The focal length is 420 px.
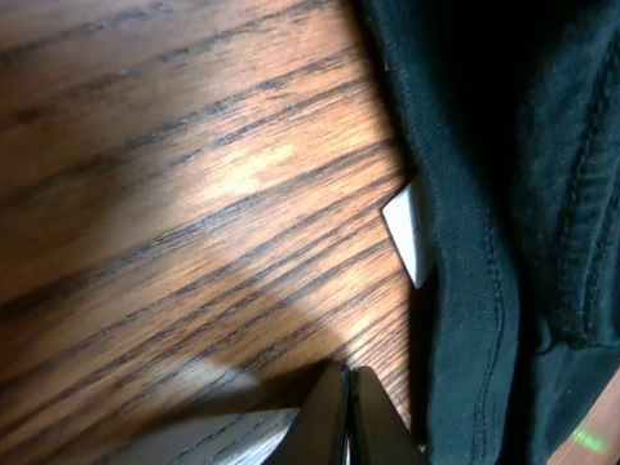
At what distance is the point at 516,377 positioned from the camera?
132 millimetres

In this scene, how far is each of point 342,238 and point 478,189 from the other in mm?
34

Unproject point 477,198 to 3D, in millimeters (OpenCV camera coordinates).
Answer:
(38, -8, 92)

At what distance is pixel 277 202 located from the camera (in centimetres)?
7.5

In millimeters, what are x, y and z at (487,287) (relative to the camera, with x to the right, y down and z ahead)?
(46, 14, 104)

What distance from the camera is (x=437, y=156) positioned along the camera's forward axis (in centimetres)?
8.5

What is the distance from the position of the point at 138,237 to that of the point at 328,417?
40 mm

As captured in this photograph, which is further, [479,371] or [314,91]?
[479,371]

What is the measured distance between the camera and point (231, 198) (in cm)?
7.0

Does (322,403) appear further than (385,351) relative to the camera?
No

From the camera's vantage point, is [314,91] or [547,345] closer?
[314,91]

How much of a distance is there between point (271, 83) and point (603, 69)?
0.188ft

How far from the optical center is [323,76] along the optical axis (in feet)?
0.238

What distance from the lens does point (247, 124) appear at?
0.068 meters

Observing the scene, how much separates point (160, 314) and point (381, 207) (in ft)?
0.156

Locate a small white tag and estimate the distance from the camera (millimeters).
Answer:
(407, 230), 95 millimeters

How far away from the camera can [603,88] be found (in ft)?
0.228

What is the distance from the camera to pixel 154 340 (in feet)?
0.231
